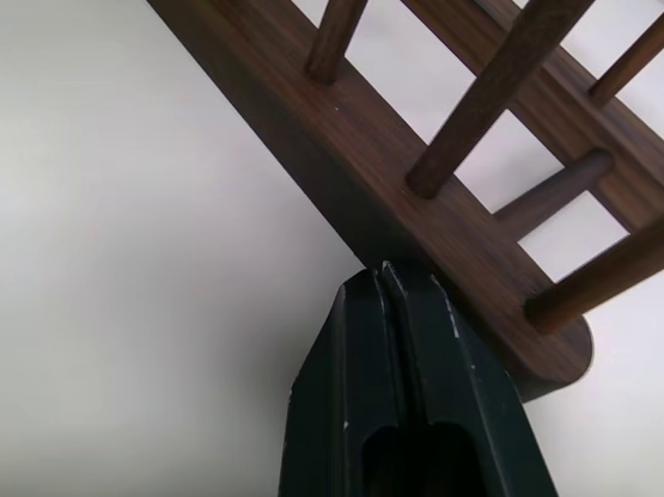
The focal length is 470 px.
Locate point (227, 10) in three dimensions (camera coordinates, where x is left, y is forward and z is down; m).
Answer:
(0.026, 0.116, -0.059)

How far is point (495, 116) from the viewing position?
8.0 centimetres

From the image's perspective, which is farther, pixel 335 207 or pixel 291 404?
pixel 335 207

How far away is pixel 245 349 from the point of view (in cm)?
9.3

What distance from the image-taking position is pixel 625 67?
6.19 inches

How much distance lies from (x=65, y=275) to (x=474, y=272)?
0.08 metres

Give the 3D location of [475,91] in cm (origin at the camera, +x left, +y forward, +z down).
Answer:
(-2.4, 7.8, -2.6)

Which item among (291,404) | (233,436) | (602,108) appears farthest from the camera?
(602,108)

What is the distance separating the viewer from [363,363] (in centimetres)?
6.3

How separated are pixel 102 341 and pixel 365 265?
0.06 metres

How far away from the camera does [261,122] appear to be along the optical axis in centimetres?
11.5

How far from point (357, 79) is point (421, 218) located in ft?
0.14

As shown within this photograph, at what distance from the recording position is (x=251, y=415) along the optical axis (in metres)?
0.09

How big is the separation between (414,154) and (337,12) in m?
0.03

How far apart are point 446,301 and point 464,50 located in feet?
0.46

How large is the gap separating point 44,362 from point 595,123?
7.09 inches

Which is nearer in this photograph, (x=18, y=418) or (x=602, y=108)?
(x=18, y=418)

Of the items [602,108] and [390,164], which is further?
[602,108]

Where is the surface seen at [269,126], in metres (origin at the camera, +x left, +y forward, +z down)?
(0.015, 0.113, -0.029)

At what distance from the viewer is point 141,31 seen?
0.413 feet

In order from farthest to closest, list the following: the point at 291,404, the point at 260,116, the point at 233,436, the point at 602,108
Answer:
the point at 602,108 → the point at 260,116 → the point at 233,436 → the point at 291,404

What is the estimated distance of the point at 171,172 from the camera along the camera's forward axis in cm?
10.7

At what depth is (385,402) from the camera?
2.31 inches
